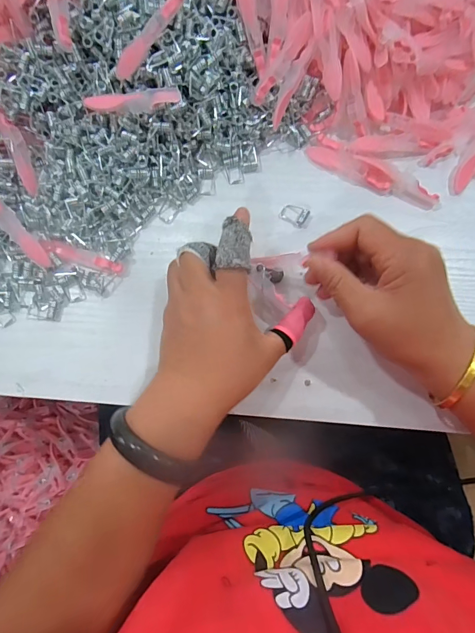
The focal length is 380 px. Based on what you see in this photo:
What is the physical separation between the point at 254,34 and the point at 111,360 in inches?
11.55

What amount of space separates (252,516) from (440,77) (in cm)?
41.0

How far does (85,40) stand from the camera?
11.84 inches

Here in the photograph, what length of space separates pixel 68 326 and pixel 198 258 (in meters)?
0.130

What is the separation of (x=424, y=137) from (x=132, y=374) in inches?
12.56

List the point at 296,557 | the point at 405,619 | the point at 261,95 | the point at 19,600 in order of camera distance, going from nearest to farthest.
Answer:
the point at 405,619 → the point at 19,600 → the point at 296,557 → the point at 261,95

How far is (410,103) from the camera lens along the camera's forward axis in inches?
13.29

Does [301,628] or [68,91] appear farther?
[68,91]

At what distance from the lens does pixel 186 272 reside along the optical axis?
0.907ft

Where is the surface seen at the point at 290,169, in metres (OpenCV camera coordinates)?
(0.047, -0.132, 0.344)

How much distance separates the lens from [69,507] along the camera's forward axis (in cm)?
24.4

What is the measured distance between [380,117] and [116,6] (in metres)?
0.234

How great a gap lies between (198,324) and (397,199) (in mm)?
213

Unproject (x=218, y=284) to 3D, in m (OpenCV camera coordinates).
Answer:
(-0.013, -0.022, 0.263)

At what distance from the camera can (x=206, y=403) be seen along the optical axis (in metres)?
0.254

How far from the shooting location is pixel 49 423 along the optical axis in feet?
2.148

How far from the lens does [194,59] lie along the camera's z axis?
1.026 ft

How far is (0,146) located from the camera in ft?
1.051

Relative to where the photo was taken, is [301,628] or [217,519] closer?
[301,628]

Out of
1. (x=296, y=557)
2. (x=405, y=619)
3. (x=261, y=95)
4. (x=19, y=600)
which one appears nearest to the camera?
(x=405, y=619)

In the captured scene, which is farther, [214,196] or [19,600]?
[214,196]

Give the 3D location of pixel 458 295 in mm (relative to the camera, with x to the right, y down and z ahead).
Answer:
(183, -18, 321)

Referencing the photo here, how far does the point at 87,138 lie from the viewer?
324 millimetres
